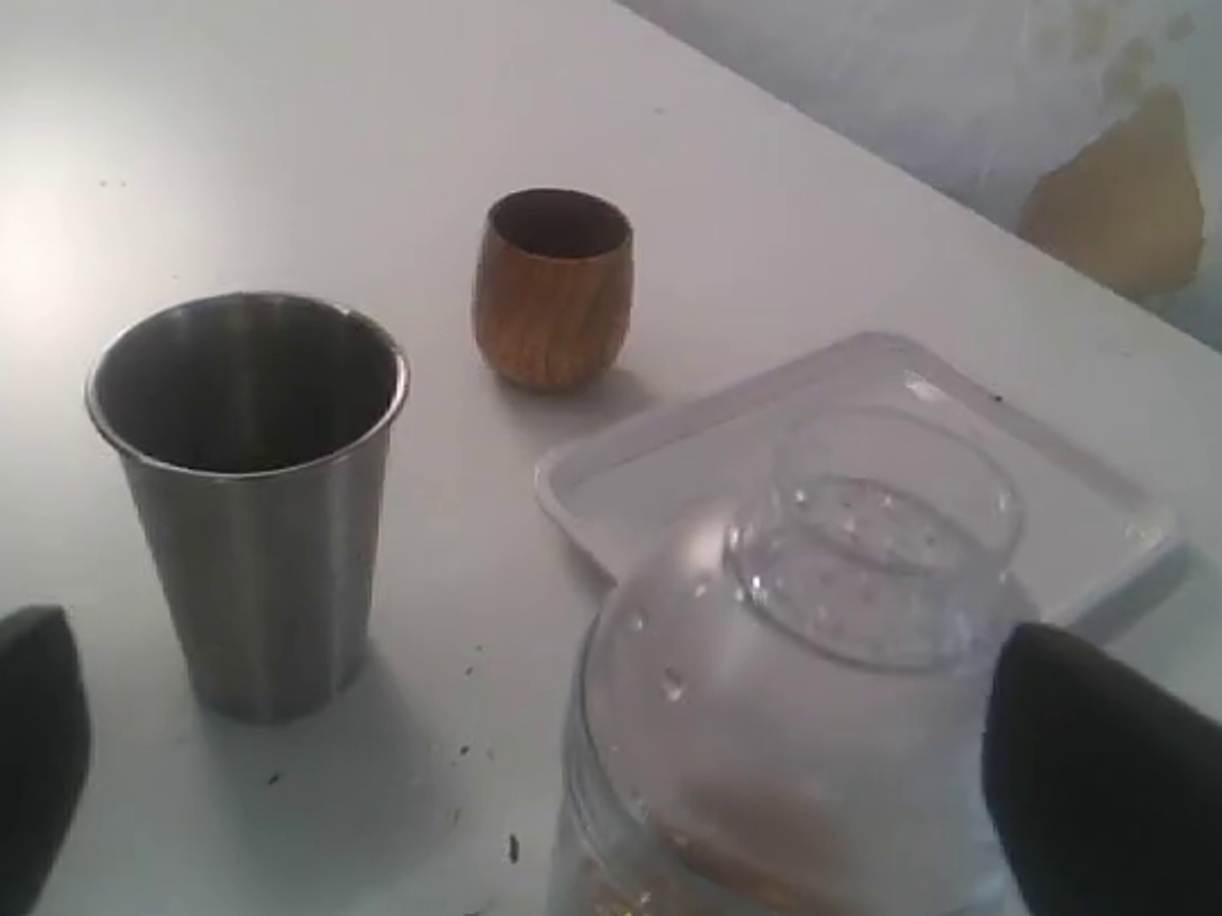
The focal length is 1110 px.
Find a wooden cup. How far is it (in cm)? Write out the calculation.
Location: (556, 273)
Opposite edges: (544, 391), (564, 191)
Size in pixels = √((564 − 544)² + (391 − 191)²) = 201 px
True size ≈ 9.5 cm
Distance = focal length × true size / size in pixels = 1110 × 9.5 / 201 = 52.5 cm
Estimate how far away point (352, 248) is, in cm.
63.0
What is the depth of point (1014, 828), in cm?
11.5
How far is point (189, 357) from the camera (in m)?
0.35
